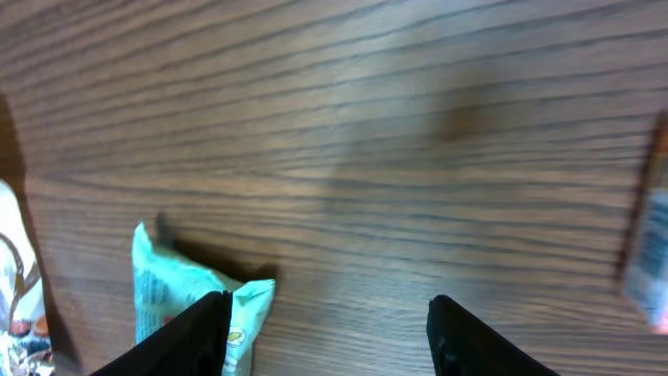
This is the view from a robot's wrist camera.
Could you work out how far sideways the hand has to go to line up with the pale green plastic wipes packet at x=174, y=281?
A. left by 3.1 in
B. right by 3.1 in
A. left by 3.1 in
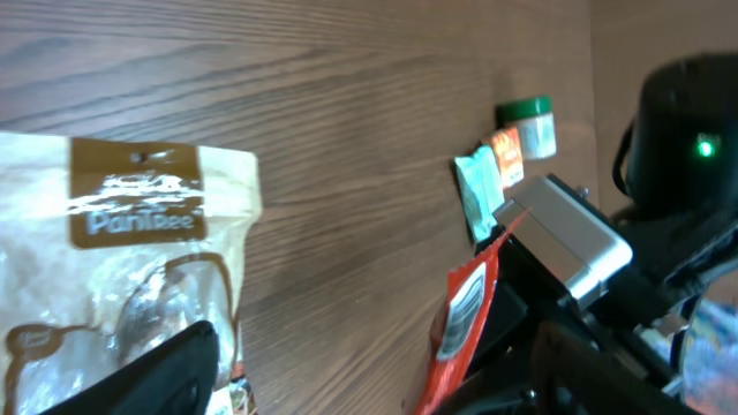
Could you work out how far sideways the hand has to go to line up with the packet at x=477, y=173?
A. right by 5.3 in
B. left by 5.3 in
A. right by 5.3 in
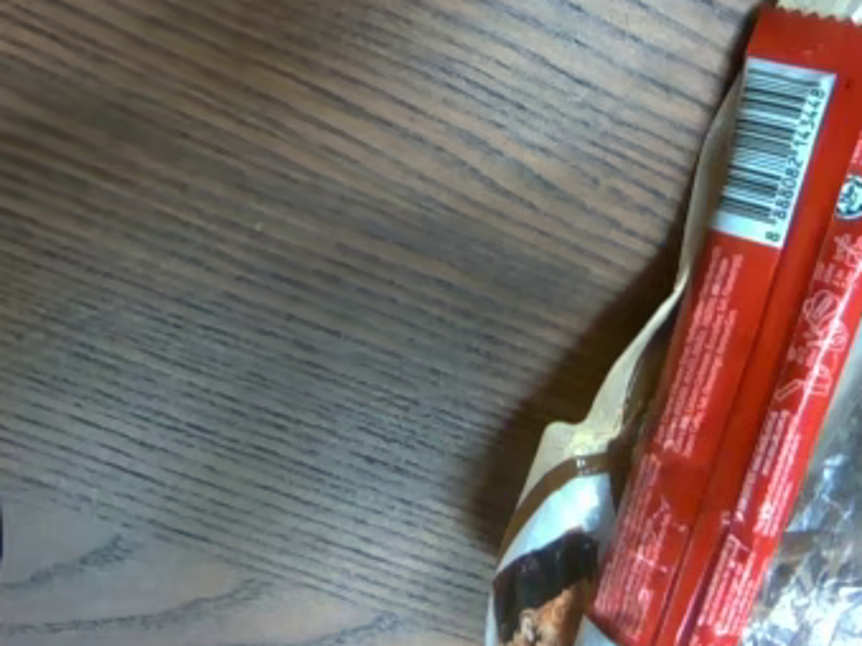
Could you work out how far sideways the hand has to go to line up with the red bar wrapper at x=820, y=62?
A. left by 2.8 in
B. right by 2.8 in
B. right by 2.8 in
